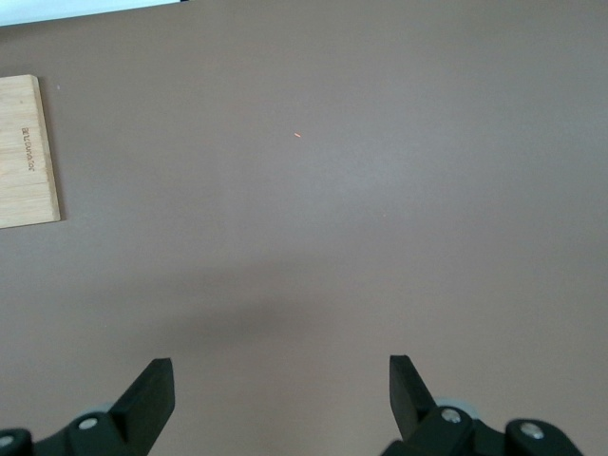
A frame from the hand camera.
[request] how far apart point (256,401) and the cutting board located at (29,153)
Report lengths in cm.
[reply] 55.6 centimeters
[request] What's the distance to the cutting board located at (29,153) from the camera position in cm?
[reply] 59.5 centimeters
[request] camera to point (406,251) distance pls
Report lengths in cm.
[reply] 60.9 centimeters
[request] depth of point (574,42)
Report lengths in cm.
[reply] 59.2 centimeters
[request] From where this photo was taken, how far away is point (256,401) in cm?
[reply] 62.1 centimeters
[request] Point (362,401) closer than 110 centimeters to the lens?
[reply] yes
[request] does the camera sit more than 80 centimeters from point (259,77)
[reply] no
